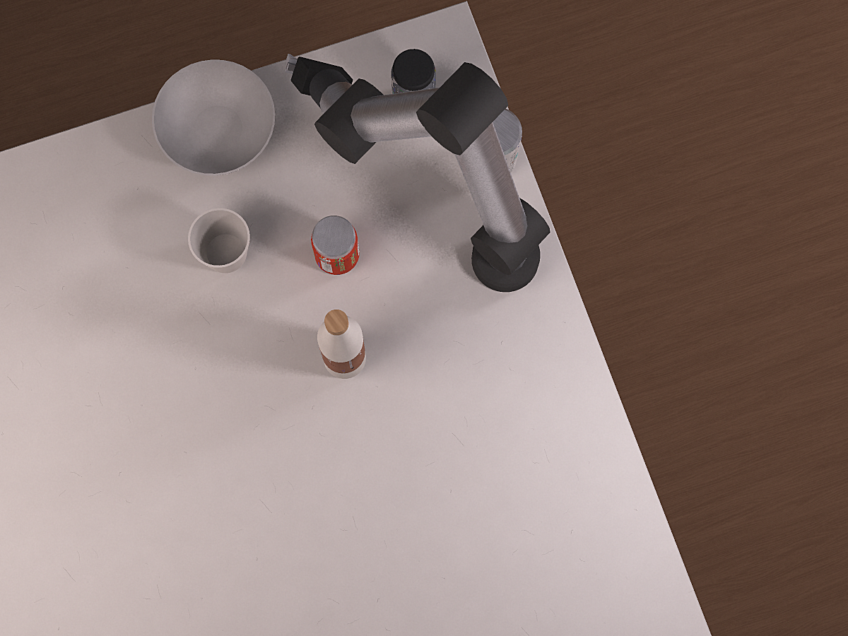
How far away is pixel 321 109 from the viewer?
1.950 m

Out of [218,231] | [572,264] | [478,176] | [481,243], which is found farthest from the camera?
[572,264]

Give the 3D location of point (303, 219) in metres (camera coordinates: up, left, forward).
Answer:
(0.142, 0.174, 2.158)

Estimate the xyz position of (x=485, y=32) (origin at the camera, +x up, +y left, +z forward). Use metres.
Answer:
(0.589, -0.126, 3.081)

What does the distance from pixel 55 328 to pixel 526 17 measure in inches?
54.06

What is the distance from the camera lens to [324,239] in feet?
6.735

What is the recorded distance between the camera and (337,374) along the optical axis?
2.078 meters

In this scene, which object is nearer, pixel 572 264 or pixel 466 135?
pixel 466 135

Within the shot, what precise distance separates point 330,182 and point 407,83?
0.202m

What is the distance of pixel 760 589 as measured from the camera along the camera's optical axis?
2.825 m

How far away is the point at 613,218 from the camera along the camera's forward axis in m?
2.991

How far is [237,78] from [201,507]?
0.622m

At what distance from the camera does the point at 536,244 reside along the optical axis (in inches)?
79.19

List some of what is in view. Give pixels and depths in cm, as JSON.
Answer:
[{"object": "bowl", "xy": [213, 117], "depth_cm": 218.8}, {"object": "bottle", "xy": [341, 345], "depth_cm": 194.2}]

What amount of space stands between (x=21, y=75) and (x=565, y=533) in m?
1.630

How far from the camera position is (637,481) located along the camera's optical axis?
207.4 centimetres

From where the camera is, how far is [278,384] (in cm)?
210.2
